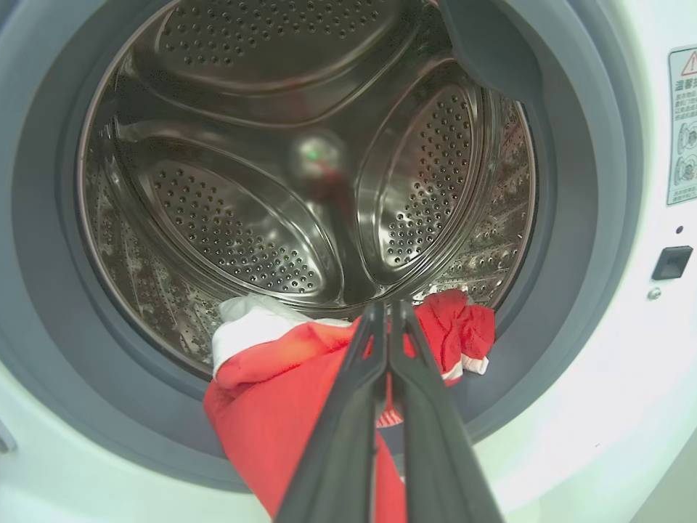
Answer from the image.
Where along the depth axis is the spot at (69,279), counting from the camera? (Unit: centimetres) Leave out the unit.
19.8
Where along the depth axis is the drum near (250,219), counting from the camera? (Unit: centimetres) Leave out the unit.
51.0
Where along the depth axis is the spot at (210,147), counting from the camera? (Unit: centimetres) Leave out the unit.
46.3
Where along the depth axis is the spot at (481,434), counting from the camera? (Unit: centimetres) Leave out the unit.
24.8
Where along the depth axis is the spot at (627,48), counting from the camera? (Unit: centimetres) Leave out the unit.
13.3
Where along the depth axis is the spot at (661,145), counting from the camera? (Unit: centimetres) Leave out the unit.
15.4
